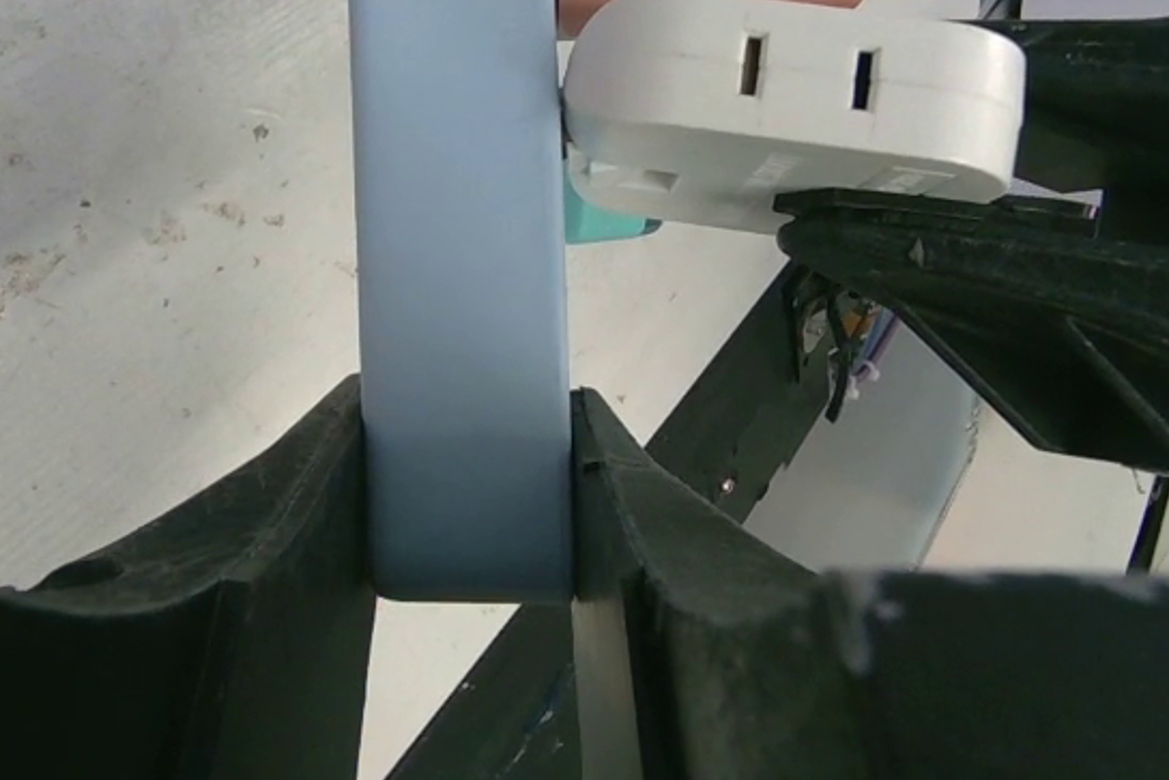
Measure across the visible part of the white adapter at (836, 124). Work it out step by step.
Real size ≈ 5.3 cm
Opposite edges: (563, 92), (1015, 145)
Apparent size = √((1015 - 563)² + (145 - 92)²) = 455 px
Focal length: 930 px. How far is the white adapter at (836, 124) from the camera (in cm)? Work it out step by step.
Distance = focal length · real size / apparent size = 930 · 5.3 / 455 = 10.8 cm
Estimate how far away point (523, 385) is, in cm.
11.7
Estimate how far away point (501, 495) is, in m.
0.117
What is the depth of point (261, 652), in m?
0.078
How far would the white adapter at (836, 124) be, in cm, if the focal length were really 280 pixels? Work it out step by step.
Distance = focal length · real size / apparent size = 280 · 5.3 / 455 = 3.3 cm
